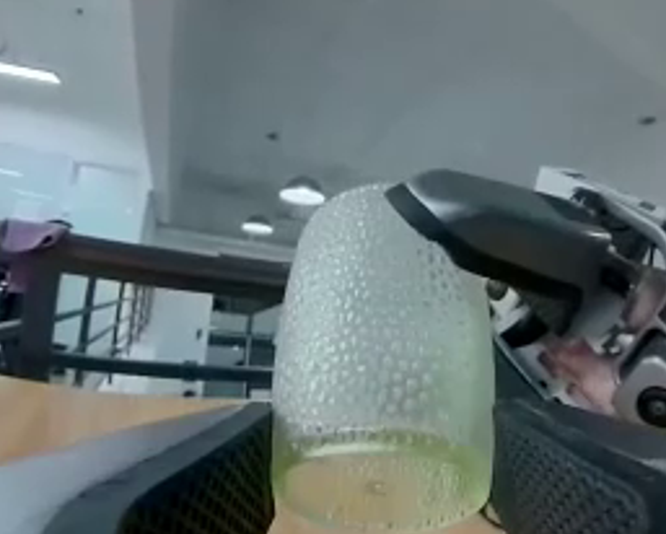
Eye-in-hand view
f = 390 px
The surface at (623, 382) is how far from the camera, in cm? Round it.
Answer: ~13 cm
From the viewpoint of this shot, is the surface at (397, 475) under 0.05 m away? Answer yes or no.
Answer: no
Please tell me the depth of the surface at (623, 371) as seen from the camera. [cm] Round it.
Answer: ~13 cm
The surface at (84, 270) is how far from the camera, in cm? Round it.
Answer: ~74 cm
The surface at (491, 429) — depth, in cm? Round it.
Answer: ~9 cm
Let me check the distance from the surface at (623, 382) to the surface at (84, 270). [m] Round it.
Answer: ~0.86 m
